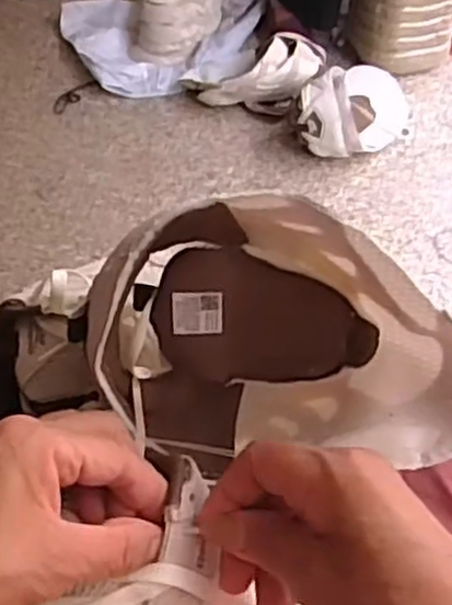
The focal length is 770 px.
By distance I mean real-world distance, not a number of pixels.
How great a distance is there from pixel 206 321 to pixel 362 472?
141 mm

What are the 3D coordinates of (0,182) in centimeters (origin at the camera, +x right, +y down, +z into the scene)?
(-38.0, -20.3, 129.0)

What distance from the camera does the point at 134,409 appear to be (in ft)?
1.332

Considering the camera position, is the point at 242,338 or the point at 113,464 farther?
the point at 242,338

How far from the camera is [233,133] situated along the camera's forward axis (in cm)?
135.9

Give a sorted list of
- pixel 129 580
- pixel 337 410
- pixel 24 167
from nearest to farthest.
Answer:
pixel 129 580 < pixel 337 410 < pixel 24 167

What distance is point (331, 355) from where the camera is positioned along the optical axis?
1.289 ft

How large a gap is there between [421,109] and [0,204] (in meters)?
0.768

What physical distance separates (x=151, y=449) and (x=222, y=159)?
0.983 m

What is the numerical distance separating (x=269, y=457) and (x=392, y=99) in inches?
46.78

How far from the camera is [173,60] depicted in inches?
58.43

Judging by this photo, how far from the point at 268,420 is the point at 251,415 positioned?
0.039ft

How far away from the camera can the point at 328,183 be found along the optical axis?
127.8 cm

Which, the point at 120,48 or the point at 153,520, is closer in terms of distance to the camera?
the point at 153,520

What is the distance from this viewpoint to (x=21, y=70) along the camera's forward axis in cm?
149.5

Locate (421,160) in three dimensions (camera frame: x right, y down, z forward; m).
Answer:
(0.336, -0.243, 1.311)

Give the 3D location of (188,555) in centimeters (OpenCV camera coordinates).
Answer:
(-1.6, 10.7, 33.0)

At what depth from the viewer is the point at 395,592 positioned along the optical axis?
264mm

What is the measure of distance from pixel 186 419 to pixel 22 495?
0.154 m

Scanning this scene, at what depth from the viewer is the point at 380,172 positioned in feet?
4.238

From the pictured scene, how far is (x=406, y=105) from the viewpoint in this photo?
1395 millimetres

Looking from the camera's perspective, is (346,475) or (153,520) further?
(153,520)

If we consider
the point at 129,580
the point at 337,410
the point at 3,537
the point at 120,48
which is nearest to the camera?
the point at 3,537
